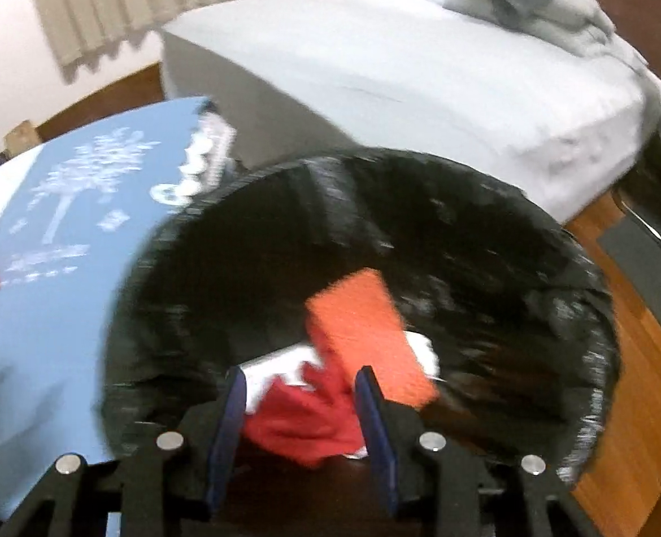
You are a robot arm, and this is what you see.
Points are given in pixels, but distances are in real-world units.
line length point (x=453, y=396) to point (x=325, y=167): 0.226 m
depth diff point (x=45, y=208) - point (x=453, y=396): 0.058 m
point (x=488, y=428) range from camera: 0.194 m
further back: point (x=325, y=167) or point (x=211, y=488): point (x=325, y=167)
